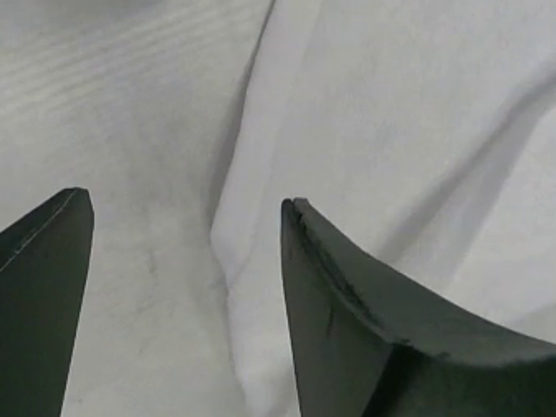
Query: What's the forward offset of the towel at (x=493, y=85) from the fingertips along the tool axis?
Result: Approx. 95 millimeters
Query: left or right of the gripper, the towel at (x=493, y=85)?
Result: Right
